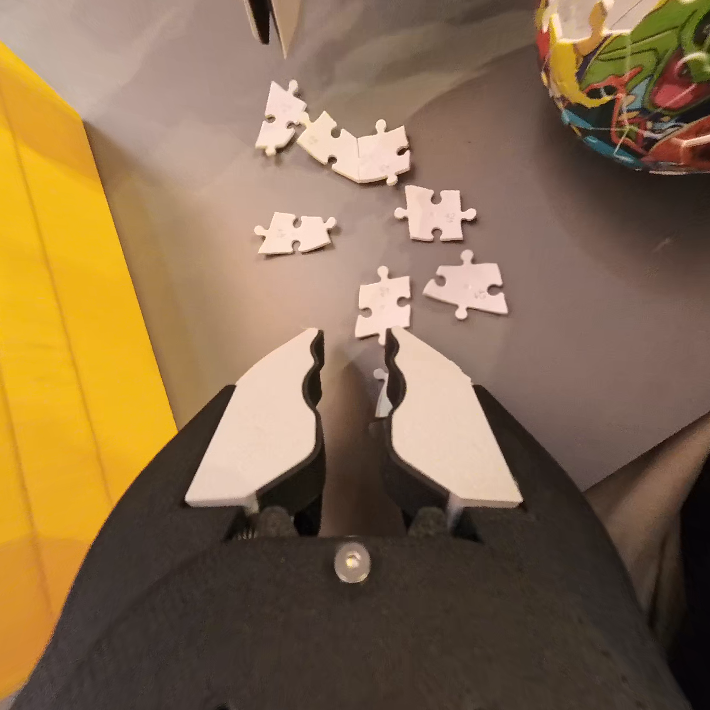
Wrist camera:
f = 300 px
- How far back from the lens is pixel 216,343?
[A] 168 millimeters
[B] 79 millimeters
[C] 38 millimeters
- A
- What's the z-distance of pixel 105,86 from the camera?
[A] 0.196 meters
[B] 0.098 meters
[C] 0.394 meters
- A
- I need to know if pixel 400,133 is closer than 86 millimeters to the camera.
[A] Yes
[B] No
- B
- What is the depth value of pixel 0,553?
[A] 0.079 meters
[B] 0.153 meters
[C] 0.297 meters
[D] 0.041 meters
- A
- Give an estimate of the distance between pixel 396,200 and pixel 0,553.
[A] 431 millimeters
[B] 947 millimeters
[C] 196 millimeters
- C
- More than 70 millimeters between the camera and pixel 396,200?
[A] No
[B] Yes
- B
